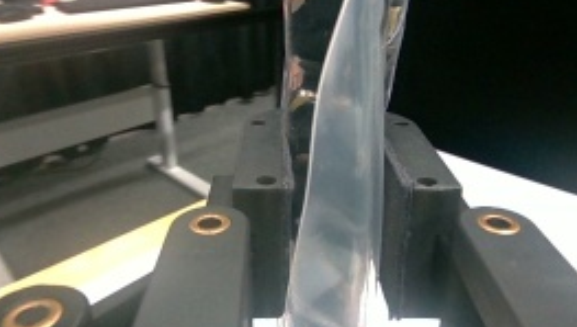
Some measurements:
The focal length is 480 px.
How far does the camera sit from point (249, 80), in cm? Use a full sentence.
The camera sees point (249, 80) at a depth of 286.7cm.
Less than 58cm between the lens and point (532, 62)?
no
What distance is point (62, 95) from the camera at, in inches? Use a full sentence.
Relative to the camera, point (62, 95) sits at a depth of 80.7in.
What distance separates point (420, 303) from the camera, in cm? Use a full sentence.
In this image, the depth of point (420, 303) is roughly 8.8cm.
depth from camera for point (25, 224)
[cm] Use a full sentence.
Point (25, 224) appears at a camera distance of 173.2cm.
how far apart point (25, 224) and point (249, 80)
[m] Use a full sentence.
The distance of point (25, 224) from point (249, 80) is about 1.526m.
